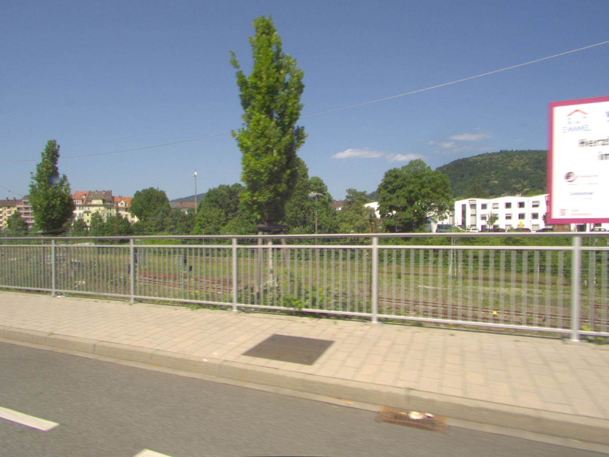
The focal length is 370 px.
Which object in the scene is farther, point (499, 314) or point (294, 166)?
point (499, 314)

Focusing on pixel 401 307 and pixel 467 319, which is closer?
pixel 467 319

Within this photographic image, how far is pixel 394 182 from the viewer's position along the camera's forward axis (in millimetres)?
80863

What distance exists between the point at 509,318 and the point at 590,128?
36.2m

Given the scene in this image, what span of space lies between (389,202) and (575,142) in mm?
76129

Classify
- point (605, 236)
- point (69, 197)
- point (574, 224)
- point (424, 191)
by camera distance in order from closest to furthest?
point (605, 236) → point (574, 224) → point (69, 197) → point (424, 191)

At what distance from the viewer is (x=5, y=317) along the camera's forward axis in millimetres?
6198

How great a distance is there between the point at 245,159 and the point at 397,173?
77.2 metres

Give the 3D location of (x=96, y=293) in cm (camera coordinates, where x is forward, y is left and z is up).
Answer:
(780, 448, -133)

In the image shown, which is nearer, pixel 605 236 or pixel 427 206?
pixel 605 236

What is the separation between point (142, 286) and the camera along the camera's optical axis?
8.20m

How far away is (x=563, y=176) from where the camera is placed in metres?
4.96

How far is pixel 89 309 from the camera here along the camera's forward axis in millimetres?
6739

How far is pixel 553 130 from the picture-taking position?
4.97 meters

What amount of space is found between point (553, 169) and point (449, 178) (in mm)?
80160

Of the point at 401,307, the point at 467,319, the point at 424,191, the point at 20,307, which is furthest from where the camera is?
the point at 424,191

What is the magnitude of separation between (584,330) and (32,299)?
127ft

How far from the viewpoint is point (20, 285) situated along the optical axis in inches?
374

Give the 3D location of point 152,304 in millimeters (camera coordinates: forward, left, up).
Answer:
(7219, 3014, -1446)

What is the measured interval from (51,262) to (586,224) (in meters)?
10.1

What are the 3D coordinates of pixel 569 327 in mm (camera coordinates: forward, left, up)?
(33379, -22854, -8212)

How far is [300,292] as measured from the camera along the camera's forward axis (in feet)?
22.7

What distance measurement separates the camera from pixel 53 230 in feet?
33.8
